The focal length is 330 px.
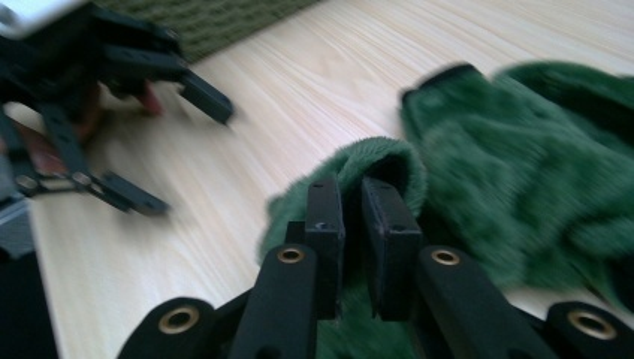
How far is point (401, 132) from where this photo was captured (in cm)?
22.4

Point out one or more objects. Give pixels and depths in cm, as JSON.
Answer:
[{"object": "green fleece", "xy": [524, 187], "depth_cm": 14.2}]

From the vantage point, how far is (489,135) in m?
0.162

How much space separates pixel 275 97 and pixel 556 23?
23.9 centimetres

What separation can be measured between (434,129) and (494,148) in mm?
34

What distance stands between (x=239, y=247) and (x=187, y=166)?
0.079m

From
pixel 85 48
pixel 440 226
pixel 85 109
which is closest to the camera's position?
pixel 440 226

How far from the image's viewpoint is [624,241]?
0.122m

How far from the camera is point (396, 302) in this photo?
73 millimetres

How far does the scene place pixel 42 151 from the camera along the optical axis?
177 mm

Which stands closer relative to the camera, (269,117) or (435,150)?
(435,150)

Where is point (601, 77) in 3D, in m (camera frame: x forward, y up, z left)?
(0.177, 0.056, -0.156)

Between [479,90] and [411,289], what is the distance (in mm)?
153

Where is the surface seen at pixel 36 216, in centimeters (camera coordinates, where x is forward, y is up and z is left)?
(22.7, -2.6, 19.7)

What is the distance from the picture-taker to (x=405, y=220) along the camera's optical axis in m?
0.073

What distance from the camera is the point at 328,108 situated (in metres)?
0.246

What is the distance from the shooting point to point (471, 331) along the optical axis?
47mm

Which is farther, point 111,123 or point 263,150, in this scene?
point 111,123
